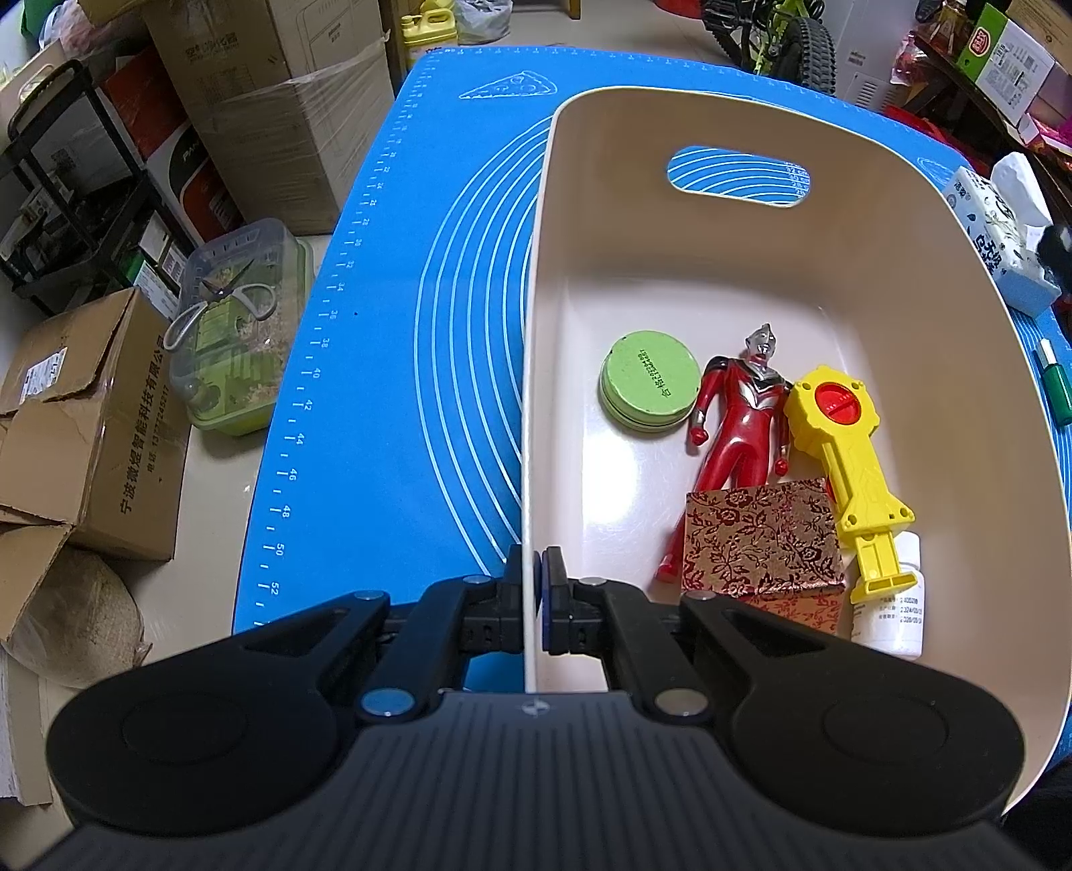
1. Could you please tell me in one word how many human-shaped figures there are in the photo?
One
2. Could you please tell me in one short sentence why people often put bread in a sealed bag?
A sealed bag helps keep bread from drying out.
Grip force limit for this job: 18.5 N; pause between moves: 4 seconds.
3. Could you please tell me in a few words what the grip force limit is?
18.5 N
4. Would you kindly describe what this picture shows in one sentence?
A black gripper is at the edge of a cream plastic bin on a blue mat, and the bin holds a red and silver figure, a green round tin, a yellow plastic item, a patterned box and a white bottle.
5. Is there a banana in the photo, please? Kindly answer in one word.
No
6. How wide do my fingers need to spread to hold the green round tin located at <648, 385> in centimeters?
4.8 cm.
